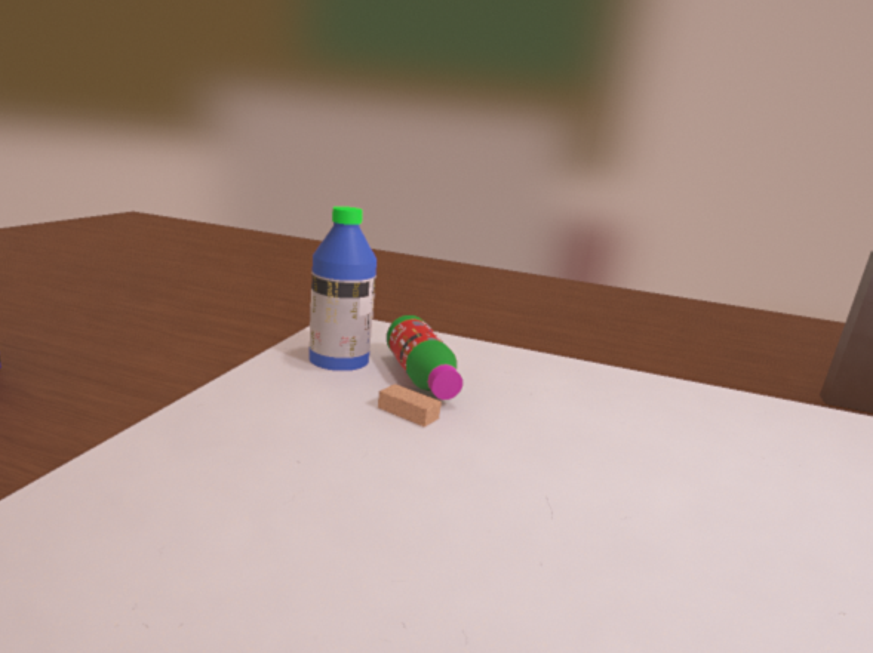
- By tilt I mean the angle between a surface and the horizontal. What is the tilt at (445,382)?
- roughly 90 deg
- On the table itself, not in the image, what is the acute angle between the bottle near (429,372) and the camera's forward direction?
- roughly 21 deg
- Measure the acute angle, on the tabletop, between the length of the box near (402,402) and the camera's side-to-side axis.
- roughly 33 deg
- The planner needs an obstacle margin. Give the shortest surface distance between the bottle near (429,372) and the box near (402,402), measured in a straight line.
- roughly 11 mm
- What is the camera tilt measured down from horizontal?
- roughly 18 deg
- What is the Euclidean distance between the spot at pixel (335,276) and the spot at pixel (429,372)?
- roughly 132 mm
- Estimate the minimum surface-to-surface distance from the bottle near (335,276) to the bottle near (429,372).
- roughly 19 mm
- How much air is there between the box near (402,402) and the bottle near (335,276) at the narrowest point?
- roughly 78 mm
